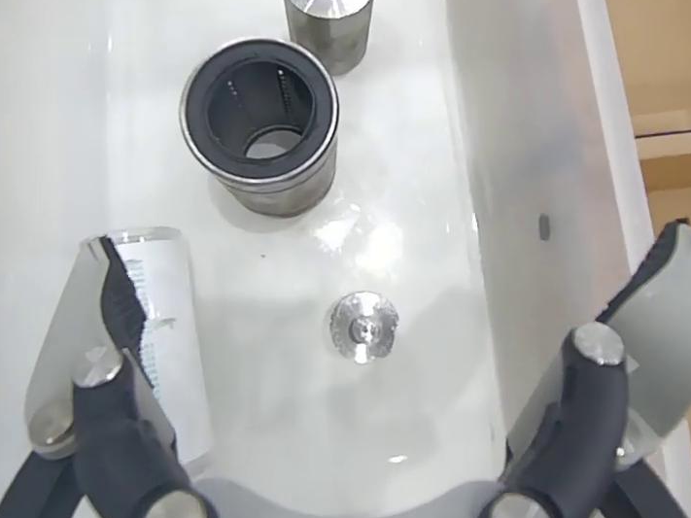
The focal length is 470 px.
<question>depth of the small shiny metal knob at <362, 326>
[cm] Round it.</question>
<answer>21 centimetres.</answer>
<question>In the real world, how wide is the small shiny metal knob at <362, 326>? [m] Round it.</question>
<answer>0.03 metres.</answer>
